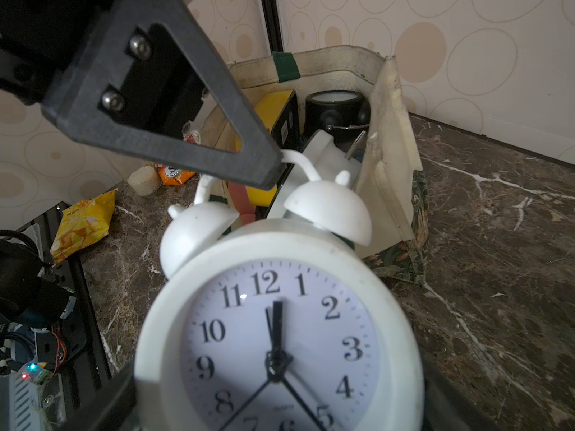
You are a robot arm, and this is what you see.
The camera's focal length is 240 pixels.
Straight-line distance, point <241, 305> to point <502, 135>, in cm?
Looks like 61.6 cm.

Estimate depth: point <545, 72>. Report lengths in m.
It's 0.400 m away.

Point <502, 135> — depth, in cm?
48.4 cm from the camera.

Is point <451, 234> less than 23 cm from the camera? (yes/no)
No

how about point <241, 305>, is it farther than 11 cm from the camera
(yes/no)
No

